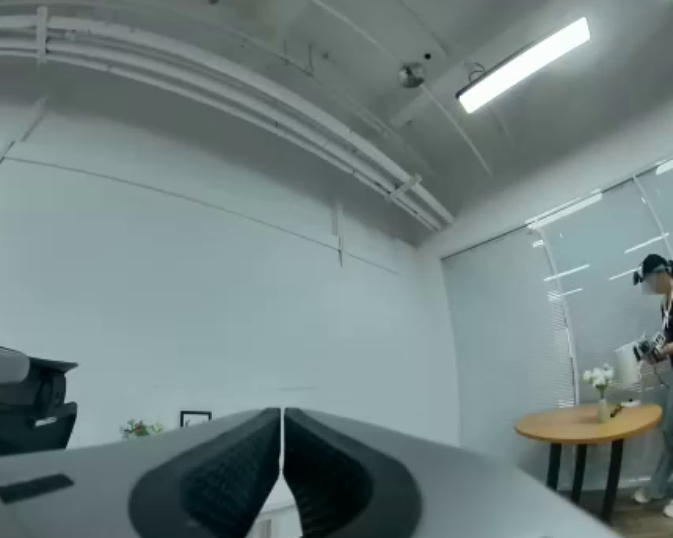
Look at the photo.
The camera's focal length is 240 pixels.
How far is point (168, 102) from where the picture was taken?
1.4 m
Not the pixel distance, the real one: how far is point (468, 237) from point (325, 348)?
2.1 m
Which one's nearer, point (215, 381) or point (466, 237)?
point (215, 381)
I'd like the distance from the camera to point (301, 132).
1.6 m
